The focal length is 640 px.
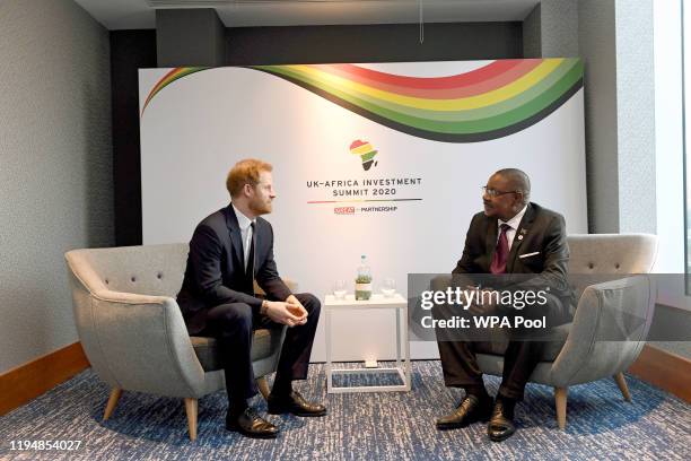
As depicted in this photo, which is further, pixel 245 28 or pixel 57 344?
pixel 245 28

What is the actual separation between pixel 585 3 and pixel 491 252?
95.5 inches

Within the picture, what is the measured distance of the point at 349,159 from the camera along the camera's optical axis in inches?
179

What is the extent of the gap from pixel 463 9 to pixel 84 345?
3686 millimetres

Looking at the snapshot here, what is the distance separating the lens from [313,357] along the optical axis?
4.57 m

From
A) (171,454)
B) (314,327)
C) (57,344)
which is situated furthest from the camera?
(57,344)

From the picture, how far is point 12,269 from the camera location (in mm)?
3707

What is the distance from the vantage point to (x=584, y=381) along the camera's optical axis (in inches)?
120

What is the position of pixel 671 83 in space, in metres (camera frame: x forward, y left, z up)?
(4.16, -2.11, 0.95)

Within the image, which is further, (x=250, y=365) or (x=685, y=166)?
(x=685, y=166)

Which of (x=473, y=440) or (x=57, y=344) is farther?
(x=57, y=344)

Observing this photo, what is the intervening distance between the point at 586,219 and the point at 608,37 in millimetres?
1245

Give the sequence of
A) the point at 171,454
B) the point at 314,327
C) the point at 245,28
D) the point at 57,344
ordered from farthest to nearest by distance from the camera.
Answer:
the point at 245,28
the point at 57,344
the point at 314,327
the point at 171,454

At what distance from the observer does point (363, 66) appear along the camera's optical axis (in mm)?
4590

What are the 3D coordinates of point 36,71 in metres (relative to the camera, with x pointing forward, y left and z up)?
(4.06, 1.95, 1.00)

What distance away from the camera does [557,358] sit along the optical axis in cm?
295

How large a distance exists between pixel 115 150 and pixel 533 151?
3281mm

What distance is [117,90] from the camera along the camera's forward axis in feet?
17.3

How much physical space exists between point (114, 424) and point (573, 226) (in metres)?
3.24

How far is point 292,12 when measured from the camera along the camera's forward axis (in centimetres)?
500

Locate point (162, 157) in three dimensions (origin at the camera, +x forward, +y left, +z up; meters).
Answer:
(4.53, 1.29, 0.51)

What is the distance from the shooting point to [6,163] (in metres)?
3.64

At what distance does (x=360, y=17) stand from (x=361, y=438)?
345 cm
